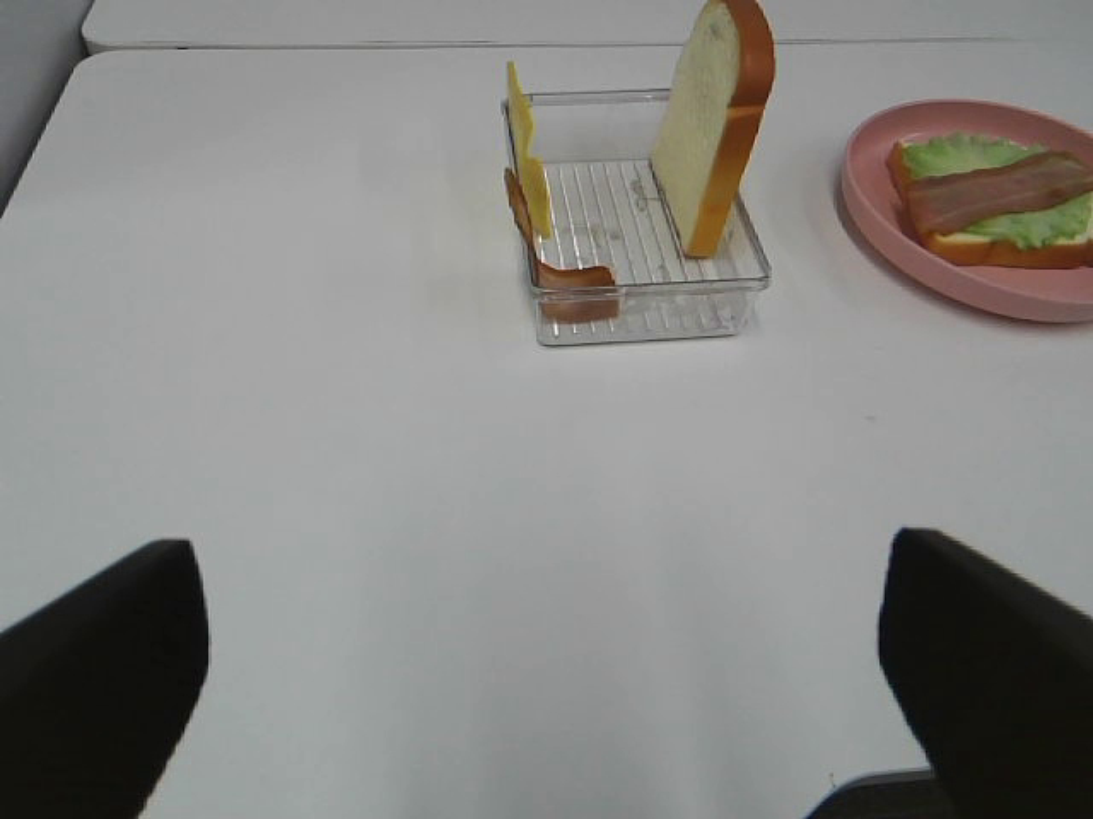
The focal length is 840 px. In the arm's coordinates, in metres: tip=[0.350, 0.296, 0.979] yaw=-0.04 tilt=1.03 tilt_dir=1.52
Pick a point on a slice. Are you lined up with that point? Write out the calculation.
Slice: at (723, 81)
Spot straight below the gripper: below the picture
Gap right in the picture ≈ 0.107 m
Gap up in the picture ≈ 0.366 m
Picture right, in the arm's axes = (cos(yaw), sin(yaw)) = (cos(-0.04), sin(-0.04)) = (0.999, -0.040)
Picture up, in the arm's axes = (-sin(yaw), cos(yaw)) = (0.040, 0.999)
Move = gap right · picture right + gap up · picture up = 0.107 · (0.999, -0.040) + 0.366 · (0.040, 0.999) = (0.122, 0.361) m
New position = tip + move = (0.350, 0.296) + (0.122, 0.361) = (0.472, 0.657) m
Distance to move = √(0.122² + 0.361²) = 0.381 m
Lined up (within 0.02 m)? 0.381 ≥ 0.02, so no
